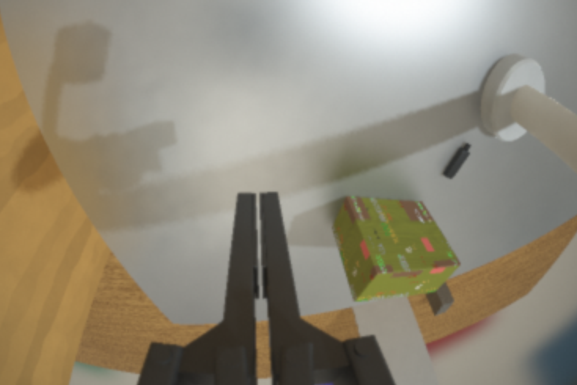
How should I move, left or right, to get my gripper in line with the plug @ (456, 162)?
Right.
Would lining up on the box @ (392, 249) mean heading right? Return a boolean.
True
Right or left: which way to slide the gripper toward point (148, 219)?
Left.
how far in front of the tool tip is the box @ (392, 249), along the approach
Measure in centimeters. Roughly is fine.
5 cm.
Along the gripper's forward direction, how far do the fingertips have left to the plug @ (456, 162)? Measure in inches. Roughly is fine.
4 in.
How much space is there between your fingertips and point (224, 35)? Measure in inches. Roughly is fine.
5 in.
